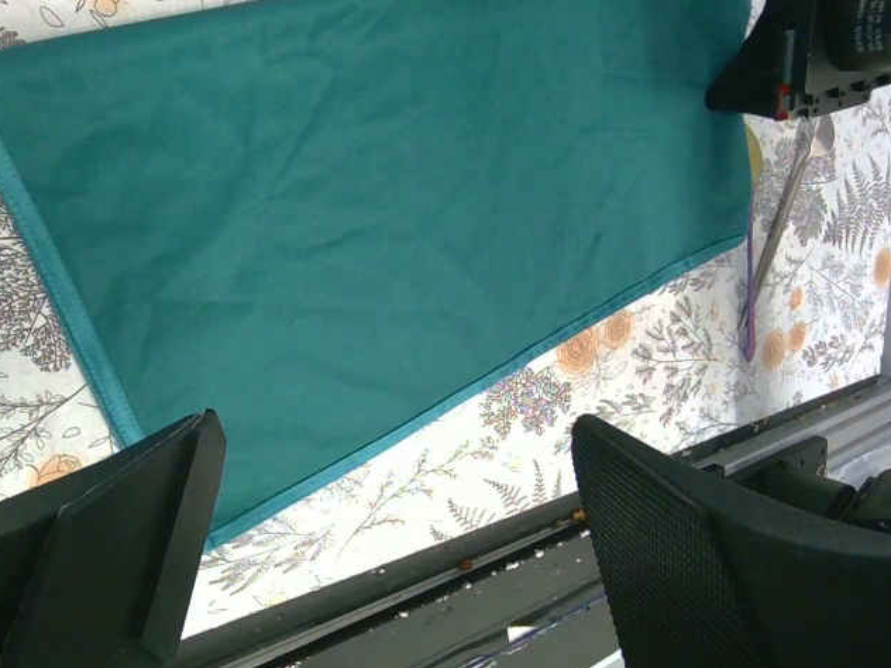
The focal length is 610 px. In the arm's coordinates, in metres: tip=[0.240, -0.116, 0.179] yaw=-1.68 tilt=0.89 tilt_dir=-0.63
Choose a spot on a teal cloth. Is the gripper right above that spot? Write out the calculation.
Teal cloth: pixel (343, 193)
Where the gripper would land: (214, 342)
Offset right in the picture ≈ 0.067 m
Offset up in the picture ≈ 0.073 m
Picture right, in the arm's axes = (cos(yaw), sin(yaw)) = (cos(-1.68), sin(-1.68)) = (-0.109, -0.994)
Picture up, in the arm's axes = (-sin(yaw), cos(yaw)) = (0.994, -0.109)
Move = offset right × picture right + offset up × picture up = 0.067 × (-0.109, -0.994) + 0.073 × (0.994, -0.109) = (0.065, -0.075) m
Target = tip + move = (0.240, -0.116) + (0.065, -0.075) = (0.305, -0.191) m
Distance to move = √(0.065² + (-0.075)²) = 0.099 m
Lined up (within 0.02 m)? 0.099 ≥ 0.02, so no
